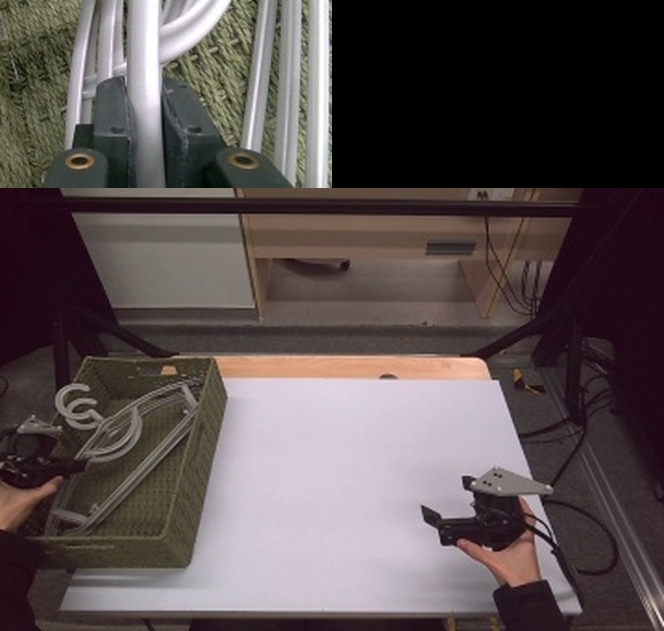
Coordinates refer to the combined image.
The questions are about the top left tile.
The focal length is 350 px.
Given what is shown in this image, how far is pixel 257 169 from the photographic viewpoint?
0.238 ft

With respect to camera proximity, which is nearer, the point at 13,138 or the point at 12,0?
the point at 13,138

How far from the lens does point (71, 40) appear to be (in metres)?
0.194

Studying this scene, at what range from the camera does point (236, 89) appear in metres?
0.194

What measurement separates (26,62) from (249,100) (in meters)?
0.124

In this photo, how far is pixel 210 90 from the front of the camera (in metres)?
0.193

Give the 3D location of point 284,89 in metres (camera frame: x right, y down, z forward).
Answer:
(0.060, -0.003, 0.192)

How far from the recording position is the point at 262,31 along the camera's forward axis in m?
0.198

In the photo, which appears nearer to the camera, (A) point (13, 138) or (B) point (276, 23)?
(A) point (13, 138)

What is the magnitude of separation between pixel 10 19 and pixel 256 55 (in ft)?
0.465

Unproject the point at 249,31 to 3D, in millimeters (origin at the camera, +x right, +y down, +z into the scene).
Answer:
(45, -35, 204)

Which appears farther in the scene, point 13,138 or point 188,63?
point 188,63

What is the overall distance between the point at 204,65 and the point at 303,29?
0.057 m

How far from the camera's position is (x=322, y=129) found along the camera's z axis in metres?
0.183

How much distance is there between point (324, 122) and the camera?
0.185m

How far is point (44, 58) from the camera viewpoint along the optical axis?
0.626 feet

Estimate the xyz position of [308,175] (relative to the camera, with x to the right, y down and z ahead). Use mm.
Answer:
(67, 39, 180)

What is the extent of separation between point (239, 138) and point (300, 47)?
6.0 centimetres

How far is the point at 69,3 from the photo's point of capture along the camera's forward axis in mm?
201

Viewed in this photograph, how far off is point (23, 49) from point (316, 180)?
167 mm

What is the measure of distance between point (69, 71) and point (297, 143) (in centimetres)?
12.4
